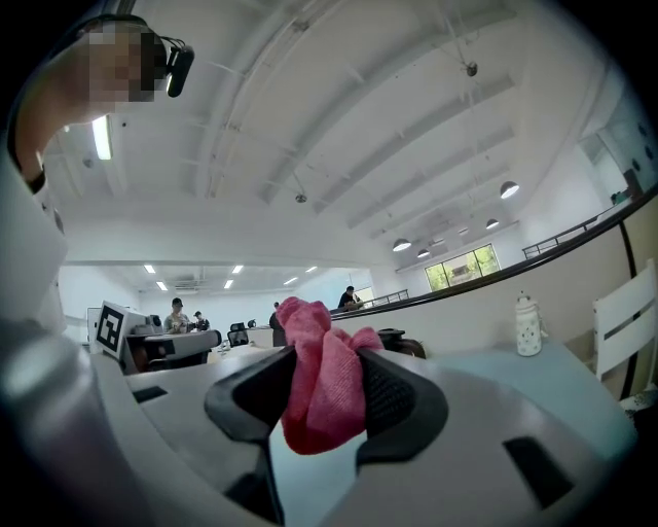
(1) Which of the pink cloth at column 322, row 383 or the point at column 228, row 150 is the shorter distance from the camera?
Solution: pink cloth at column 322, row 383
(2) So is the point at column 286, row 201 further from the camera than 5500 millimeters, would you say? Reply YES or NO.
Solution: NO.
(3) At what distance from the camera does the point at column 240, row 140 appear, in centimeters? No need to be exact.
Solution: 167
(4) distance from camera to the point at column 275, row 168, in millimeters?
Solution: 2430
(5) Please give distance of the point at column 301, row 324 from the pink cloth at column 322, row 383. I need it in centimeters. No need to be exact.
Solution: 4
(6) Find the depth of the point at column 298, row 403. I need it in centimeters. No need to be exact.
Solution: 8
